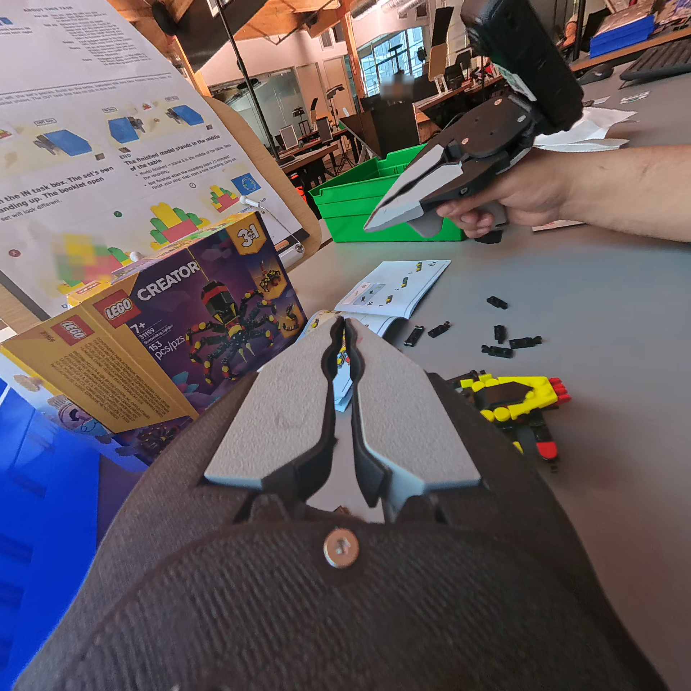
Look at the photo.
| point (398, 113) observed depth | 133 cm |
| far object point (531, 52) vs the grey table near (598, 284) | the grey table near (598, 284) |
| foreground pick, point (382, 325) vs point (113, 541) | point (113, 541) |
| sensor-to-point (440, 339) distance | 27 cm |
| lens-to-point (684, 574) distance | 12 cm |
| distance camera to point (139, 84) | 33 cm |
